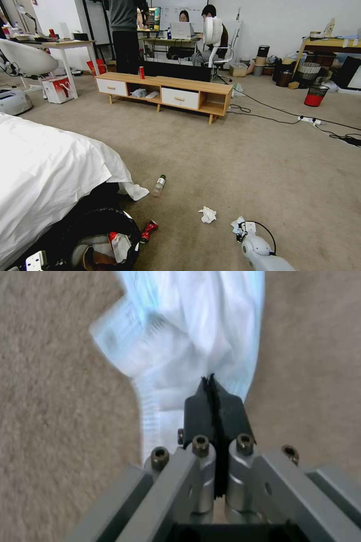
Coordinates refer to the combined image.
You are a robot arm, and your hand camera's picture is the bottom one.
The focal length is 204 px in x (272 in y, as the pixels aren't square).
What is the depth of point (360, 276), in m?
0.17
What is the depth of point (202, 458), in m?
0.09
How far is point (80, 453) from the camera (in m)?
0.12
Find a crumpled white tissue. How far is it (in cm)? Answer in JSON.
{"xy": [186, 325], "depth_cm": 13.8}
